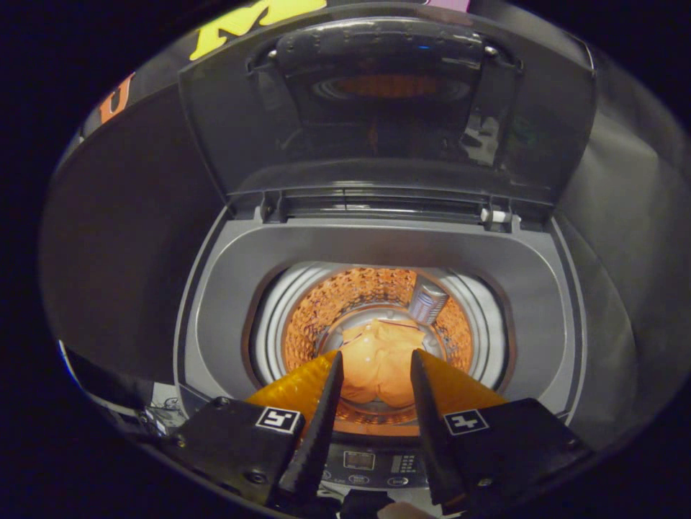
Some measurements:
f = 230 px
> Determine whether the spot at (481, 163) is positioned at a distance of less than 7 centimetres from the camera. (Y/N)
N
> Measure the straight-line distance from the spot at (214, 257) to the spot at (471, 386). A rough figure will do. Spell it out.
twenty-six centimetres
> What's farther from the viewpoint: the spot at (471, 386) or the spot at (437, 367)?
the spot at (437, 367)
